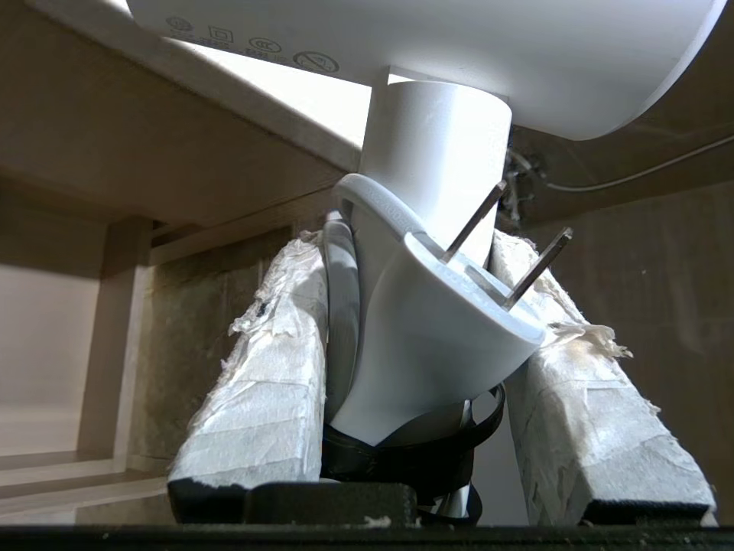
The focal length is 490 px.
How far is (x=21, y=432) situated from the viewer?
2.269 ft

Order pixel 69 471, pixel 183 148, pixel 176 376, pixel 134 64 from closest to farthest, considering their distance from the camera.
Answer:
pixel 134 64, pixel 183 148, pixel 69 471, pixel 176 376

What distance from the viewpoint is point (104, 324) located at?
0.762 metres

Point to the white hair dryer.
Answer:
(443,47)

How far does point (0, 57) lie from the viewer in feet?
1.133

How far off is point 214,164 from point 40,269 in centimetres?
40.9

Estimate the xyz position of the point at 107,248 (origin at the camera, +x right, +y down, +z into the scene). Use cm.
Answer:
(-41.8, -4.4, 80.1)

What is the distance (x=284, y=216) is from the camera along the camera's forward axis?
2.215 feet

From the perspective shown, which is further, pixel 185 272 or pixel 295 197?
pixel 185 272

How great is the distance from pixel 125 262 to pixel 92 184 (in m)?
0.235

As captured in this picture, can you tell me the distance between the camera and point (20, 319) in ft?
2.323

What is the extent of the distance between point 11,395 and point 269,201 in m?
0.461

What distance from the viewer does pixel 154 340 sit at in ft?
2.780

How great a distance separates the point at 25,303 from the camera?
0.716 meters

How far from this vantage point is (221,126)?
0.433 meters

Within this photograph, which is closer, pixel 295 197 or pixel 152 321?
pixel 295 197

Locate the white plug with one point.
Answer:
[443, 328]

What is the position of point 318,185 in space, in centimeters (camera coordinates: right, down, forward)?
(-5.4, -10.1, 56.0)

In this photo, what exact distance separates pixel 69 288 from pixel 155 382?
0.671ft
